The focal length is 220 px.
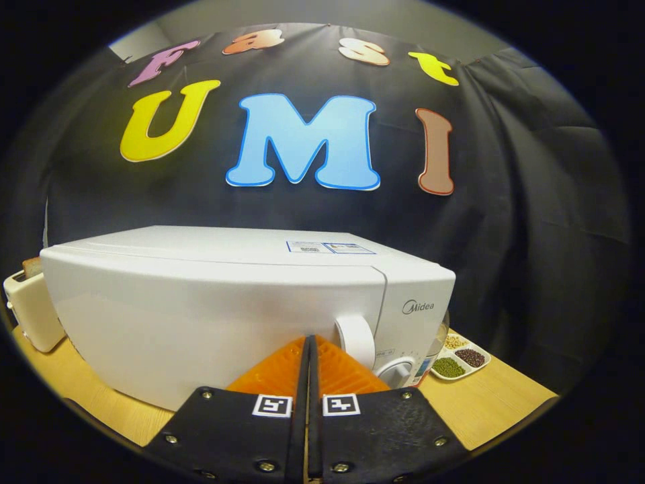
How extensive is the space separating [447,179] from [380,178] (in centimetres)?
22.4

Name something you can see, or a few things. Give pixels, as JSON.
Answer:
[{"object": "wooden tabletop", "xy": [500, 403]}]

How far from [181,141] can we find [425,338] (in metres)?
0.61

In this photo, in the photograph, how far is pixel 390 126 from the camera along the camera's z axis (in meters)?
0.47

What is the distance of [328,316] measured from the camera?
128mm

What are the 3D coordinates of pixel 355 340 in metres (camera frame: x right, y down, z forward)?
(0.020, 0.065, 0.116)

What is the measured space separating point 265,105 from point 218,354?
1.838ft

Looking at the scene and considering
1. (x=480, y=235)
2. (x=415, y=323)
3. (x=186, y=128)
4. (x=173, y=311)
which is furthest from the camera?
(x=480, y=235)

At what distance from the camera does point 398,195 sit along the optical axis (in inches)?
19.57

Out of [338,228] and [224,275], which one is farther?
[338,228]

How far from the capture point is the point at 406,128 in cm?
48.1

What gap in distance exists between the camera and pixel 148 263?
0.357 ft

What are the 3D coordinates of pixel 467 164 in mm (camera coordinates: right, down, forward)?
(450, -278, 531)

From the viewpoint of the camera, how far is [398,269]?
0.482 ft

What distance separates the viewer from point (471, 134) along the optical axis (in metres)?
0.53

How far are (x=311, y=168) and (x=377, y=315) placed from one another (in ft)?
1.31

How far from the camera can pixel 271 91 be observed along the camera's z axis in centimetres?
42.5

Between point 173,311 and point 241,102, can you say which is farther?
point 241,102
